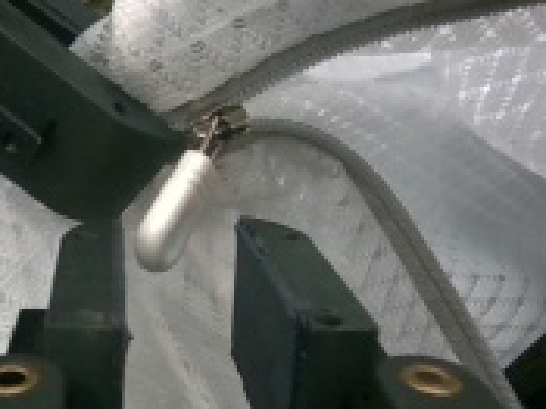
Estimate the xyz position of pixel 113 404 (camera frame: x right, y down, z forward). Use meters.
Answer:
(-0.017, 0.022, 0.071)

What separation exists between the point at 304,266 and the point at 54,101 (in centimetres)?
5.0

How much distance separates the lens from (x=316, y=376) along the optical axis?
75 mm

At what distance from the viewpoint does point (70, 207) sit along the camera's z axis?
4.23 inches

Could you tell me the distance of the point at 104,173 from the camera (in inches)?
4.41

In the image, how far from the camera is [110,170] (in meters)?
0.112

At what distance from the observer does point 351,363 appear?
0.248ft

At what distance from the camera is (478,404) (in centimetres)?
6.9

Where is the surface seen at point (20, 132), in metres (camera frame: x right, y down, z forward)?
(-0.041, -0.012, 0.106)

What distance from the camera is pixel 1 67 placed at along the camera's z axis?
0.105 meters

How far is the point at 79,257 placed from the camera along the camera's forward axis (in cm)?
8.9

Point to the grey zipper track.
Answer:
(397, 17)
